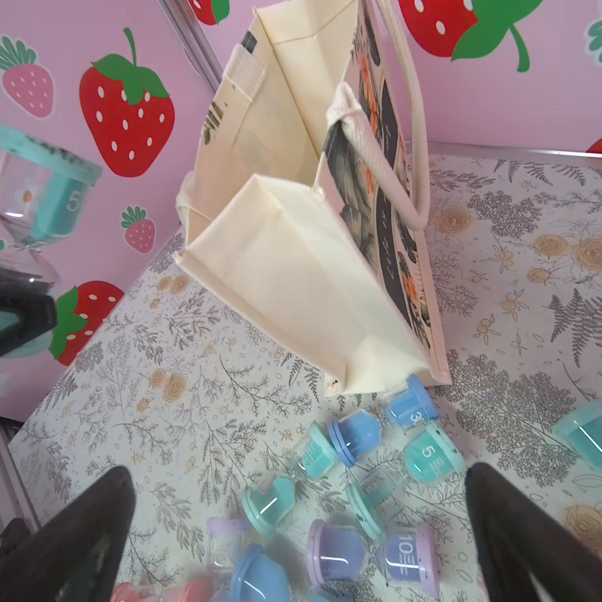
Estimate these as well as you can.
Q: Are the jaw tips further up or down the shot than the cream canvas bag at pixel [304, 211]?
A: down
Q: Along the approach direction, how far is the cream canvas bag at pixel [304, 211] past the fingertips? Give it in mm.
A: ~127 millimetres
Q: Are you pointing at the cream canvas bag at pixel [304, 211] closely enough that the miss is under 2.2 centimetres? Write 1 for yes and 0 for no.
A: 0
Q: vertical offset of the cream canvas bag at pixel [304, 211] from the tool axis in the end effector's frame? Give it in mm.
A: 42 millimetres up
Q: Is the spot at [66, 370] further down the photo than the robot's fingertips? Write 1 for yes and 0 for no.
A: 0
